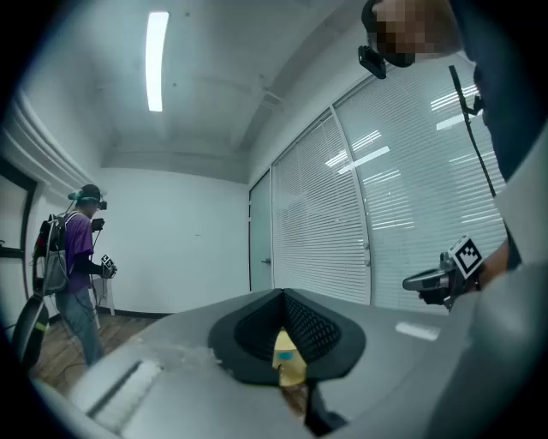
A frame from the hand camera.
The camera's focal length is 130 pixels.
- What's the distance to the spot at pixel (223, 253) from the camera position (feet)? Format: JSON
- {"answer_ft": 6.9}
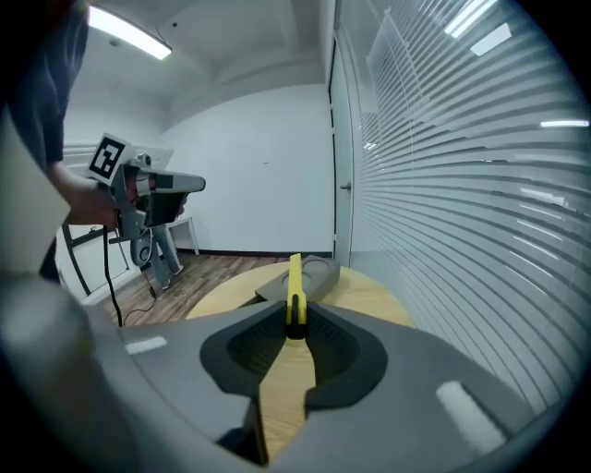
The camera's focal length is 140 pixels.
- What's the distance to the spot at pixel (208, 187) from the camera position (feet)? Format: JSON
- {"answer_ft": 6.3}
